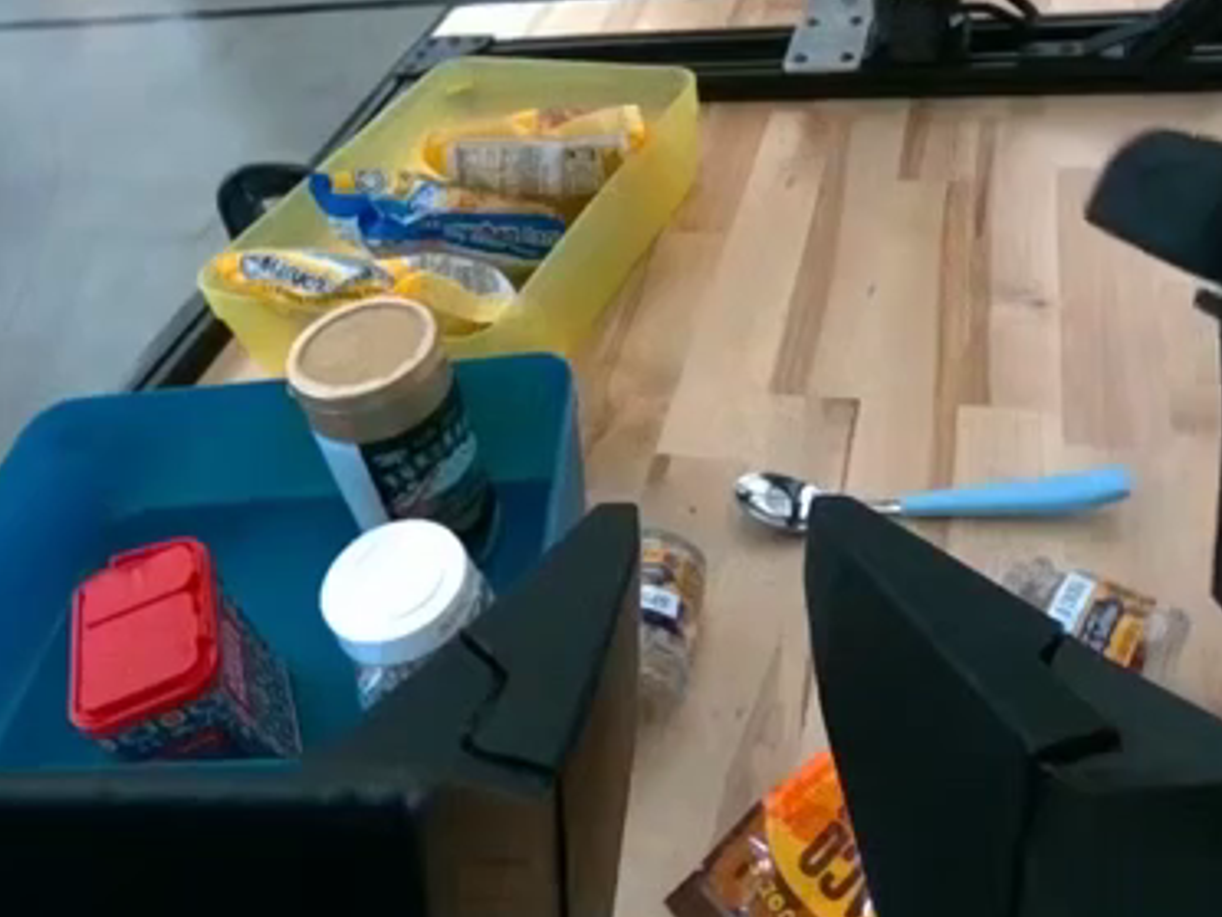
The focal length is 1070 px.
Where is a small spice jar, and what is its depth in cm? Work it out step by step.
Pixel: (372, 382)
Opposite edges: (327, 457), (464, 411)
Apparent span = √((464 − 327)² + (457 − 411)²) = 145 px
Actual span ≈ 5.4 cm
Depth = focal length × actual span ÷ apparent span = 1070 × 5.4 ÷ 145 = 39.8 cm
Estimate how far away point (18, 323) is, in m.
2.36
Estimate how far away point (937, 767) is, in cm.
7.2
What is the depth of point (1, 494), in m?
0.45
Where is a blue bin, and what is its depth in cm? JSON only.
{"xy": [133, 471], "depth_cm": 50.0}
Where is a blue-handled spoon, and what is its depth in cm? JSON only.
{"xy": [773, 494], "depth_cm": 44.0}
